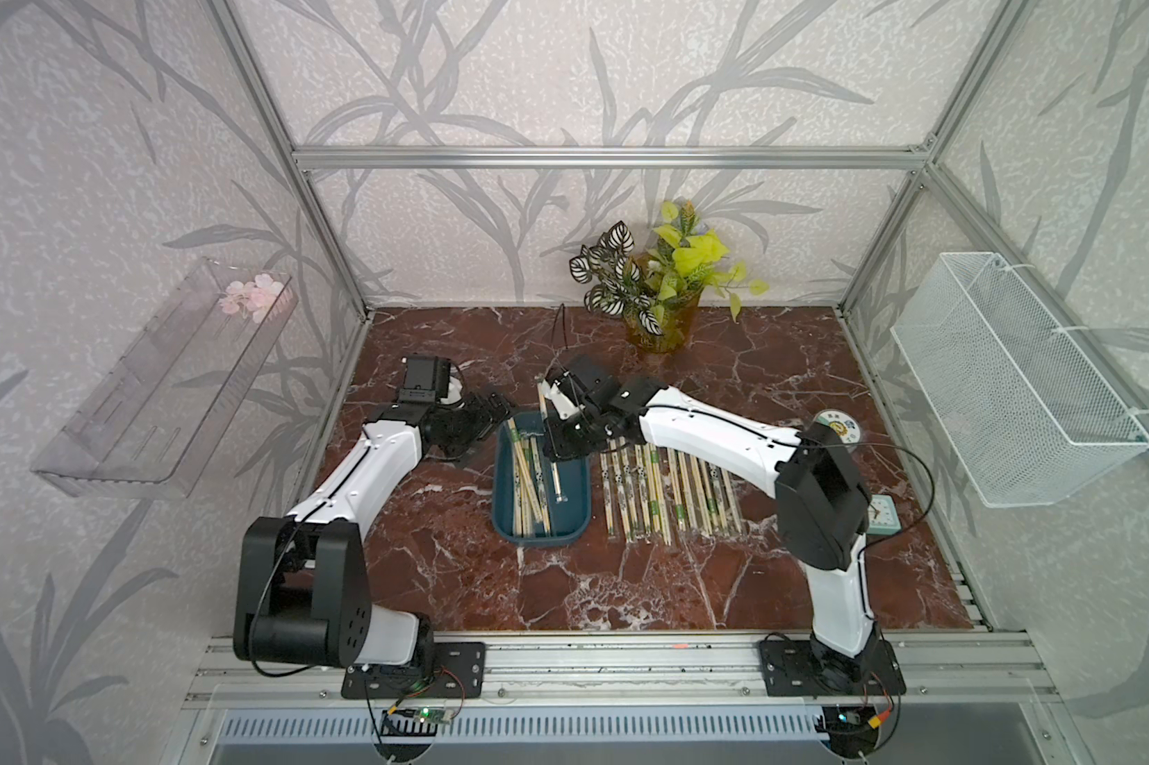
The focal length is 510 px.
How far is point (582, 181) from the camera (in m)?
1.02
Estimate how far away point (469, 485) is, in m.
0.94
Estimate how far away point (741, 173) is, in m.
1.02
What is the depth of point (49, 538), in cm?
54.8
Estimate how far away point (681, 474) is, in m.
0.95
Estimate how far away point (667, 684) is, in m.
0.74
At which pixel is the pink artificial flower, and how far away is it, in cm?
(254, 299), 77.9 cm
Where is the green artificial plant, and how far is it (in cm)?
(681, 259), 97.8 cm
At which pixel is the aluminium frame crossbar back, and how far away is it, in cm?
(309, 159), 94.4 cm
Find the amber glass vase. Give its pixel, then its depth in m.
(676, 317), 1.183 m
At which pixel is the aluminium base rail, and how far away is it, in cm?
(933, 670), 76.0 cm
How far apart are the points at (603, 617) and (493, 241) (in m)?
0.77
